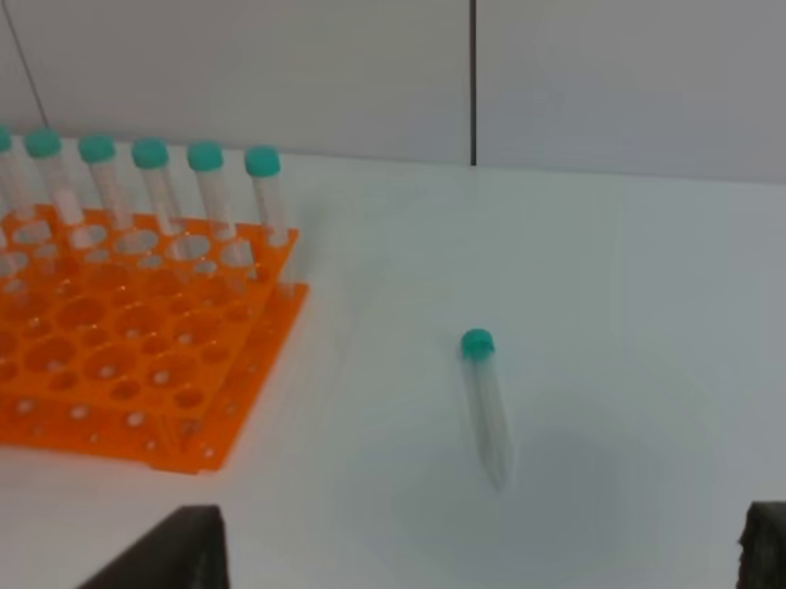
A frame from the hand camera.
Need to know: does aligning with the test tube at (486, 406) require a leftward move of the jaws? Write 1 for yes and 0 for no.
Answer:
0
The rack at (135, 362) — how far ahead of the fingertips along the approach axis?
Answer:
approximately 34.4 centimetres
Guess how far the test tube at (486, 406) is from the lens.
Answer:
approximately 51.3 centimetres
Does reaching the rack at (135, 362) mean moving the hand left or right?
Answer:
left
